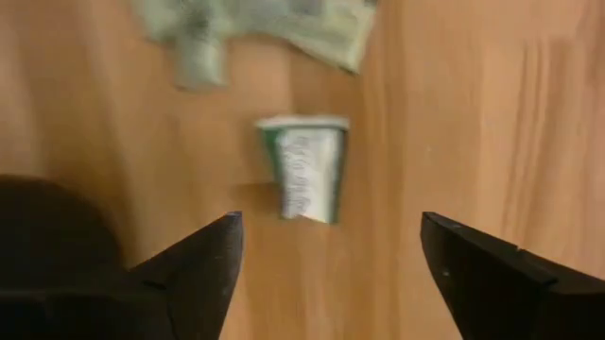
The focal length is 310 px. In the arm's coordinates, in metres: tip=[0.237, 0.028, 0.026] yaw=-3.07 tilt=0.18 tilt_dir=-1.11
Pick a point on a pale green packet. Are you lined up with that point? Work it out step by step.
Pale green packet: pixel (303, 138)
Where the gripper would land: (334, 193)
Error right in the image ≈ -0.014 m
Error up in the image ≈ 0.026 m
Image right, in the arm's axes = (cos(yaw), sin(yaw)) = (cos(-3.07), sin(-3.07)) = (-0.997, -0.072)
Image up, in the arm's axes = (-sin(yaw), cos(yaw)) = (0.072, -0.997)
Move = error right × image right + error up × image up = -0.014 × (-0.997, -0.072) + 0.026 × (0.072, -0.997) = (0.016, -0.025) m
Goal = tip + move = (0.237, 0.028) + (0.016, -0.025) = (0.253, 0.003) m
Length of the move = √(0.016² + (-0.025)²) = 0.030 m
Lined up (within 0.02 m)? 0.030 ≥ 0.02, so no
